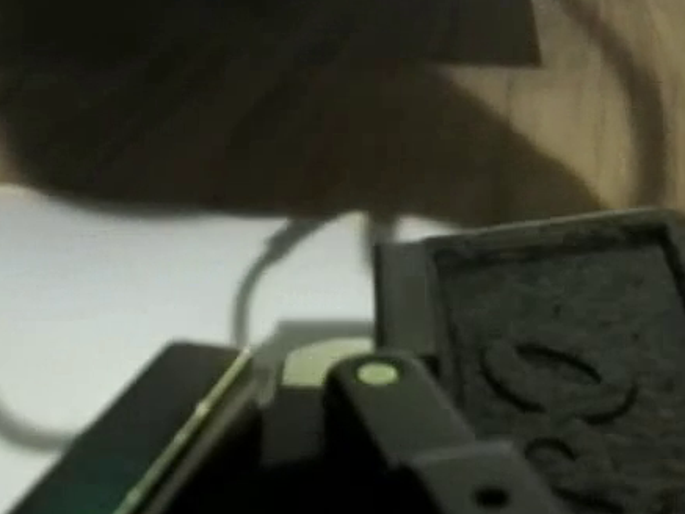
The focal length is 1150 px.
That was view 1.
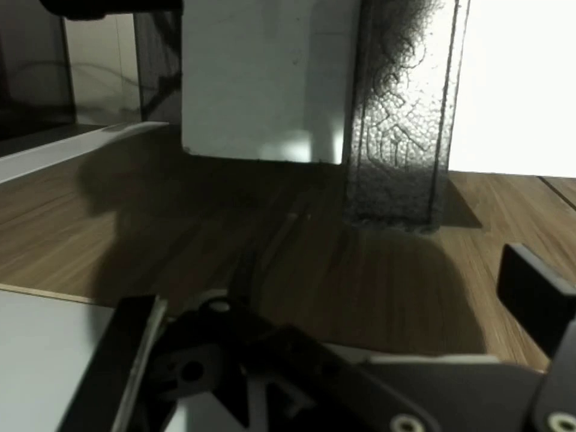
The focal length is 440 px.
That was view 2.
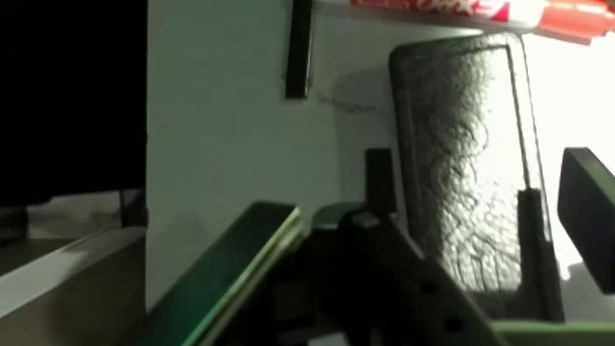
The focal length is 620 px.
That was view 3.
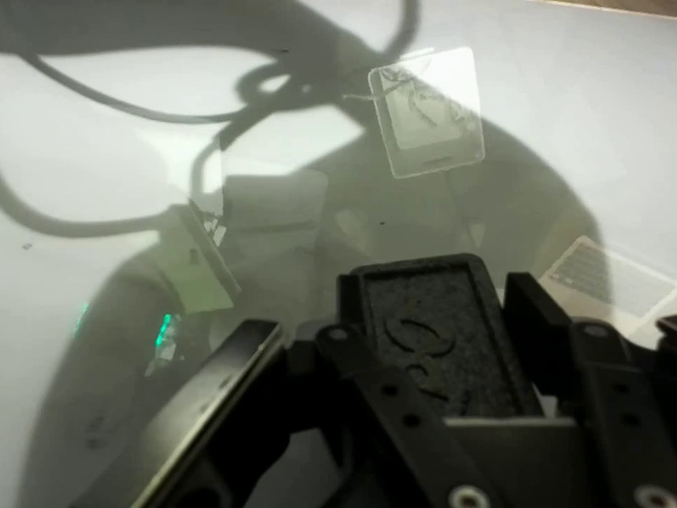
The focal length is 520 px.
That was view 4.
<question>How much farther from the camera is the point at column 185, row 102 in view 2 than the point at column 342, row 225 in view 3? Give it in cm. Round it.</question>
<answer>14 cm</answer>
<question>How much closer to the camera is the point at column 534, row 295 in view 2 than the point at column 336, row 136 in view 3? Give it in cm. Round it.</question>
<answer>13 cm</answer>
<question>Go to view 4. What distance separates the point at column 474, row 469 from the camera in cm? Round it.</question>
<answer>7 cm</answer>
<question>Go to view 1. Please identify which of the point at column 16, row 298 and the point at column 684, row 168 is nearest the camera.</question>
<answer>the point at column 16, row 298</answer>
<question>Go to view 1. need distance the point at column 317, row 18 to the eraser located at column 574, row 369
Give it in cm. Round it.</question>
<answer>90 cm</answer>
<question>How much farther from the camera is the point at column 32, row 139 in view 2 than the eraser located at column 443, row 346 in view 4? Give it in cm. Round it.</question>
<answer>90 cm</answer>
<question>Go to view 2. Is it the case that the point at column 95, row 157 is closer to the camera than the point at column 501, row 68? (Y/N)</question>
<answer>N</answer>
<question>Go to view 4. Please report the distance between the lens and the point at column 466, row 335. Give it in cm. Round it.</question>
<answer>16 cm</answer>
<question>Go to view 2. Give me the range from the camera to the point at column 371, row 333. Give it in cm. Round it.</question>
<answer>38 cm</answer>
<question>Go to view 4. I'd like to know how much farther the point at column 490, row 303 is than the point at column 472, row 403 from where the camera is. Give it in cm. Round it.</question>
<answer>2 cm</answer>
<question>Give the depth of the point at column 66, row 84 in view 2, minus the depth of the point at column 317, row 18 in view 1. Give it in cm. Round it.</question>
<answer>30 cm</answer>
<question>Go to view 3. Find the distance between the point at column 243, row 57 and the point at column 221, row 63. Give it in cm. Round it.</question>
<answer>1 cm</answer>
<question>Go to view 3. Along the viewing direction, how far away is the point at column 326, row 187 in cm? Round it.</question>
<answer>26 cm</answer>
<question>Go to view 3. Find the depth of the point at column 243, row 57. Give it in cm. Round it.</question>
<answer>27 cm</answer>
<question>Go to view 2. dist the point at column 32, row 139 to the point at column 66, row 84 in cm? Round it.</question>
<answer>34 cm</answer>
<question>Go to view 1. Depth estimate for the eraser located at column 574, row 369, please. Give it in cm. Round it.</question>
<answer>16 cm</answer>
